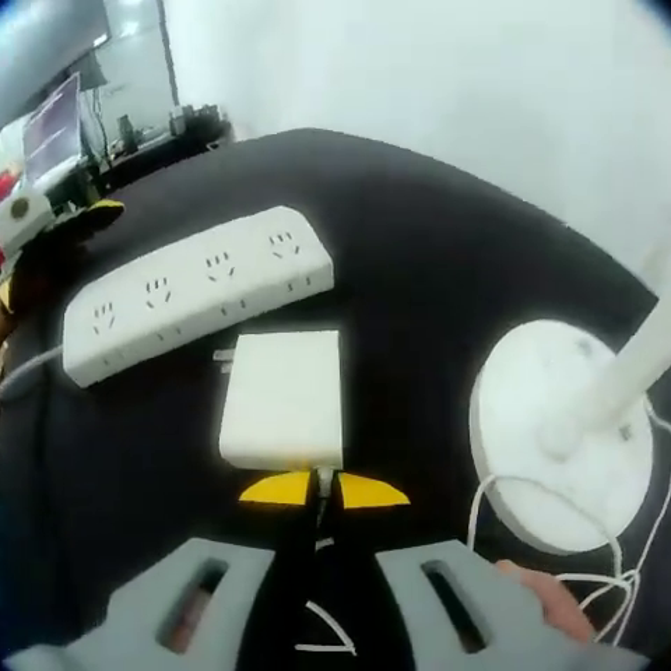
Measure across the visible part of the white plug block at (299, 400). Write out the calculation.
True size: about 5.2 cm
Edges: (225, 400), (341, 400)
Apparent size = 341 - 225 = 116 px
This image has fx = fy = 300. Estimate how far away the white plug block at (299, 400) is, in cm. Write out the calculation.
Distance from the camera = focal length * true size / apparent size = 300 * 5.2 / 116 = 13.4 cm
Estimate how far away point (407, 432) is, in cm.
13.6
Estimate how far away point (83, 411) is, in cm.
14.7
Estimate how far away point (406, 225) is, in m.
0.259
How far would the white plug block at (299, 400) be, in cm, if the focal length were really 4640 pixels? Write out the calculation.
Distance from the camera = focal length * true size / apparent size = 4640 * 5.2 / 116 = 208.0 cm
